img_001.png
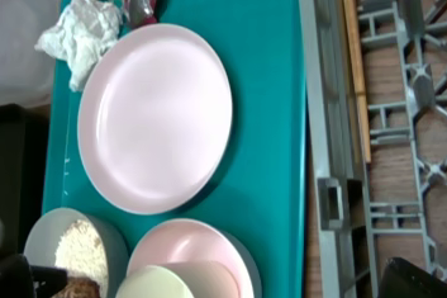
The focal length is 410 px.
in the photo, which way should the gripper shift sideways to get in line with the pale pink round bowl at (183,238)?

Left.

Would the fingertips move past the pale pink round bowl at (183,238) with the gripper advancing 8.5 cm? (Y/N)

N.

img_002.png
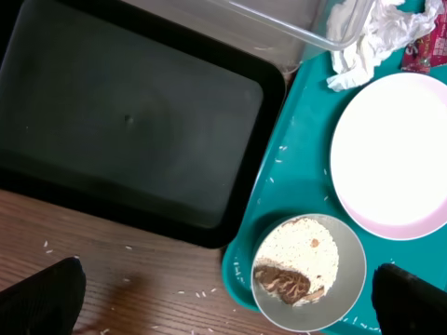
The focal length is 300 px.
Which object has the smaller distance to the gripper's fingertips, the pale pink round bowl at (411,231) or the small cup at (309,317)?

The small cup.

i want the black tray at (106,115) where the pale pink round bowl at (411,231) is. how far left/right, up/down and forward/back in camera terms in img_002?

33 cm right, 12 cm down and 5 cm forward.

